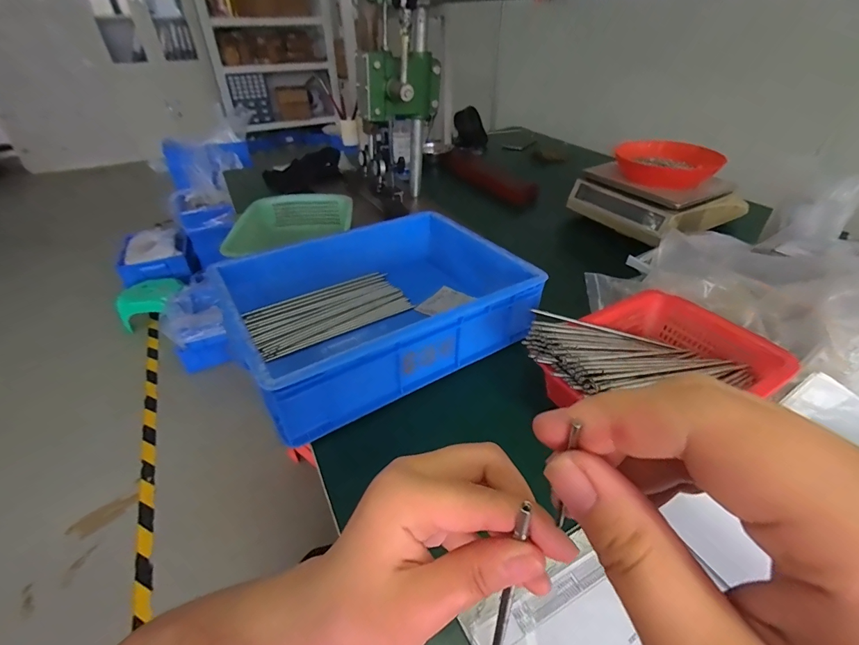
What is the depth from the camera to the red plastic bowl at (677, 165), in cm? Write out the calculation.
Edge pixels: (615, 159), (727, 159)
True size parallel to the image plane ≈ 25.7 cm
Size in the image = 727 - 615 = 112 px
Focal length ≈ 390 px
Depth = focal length · true size / size in the image = 390 · 25.7 / 112 = 89.5 cm
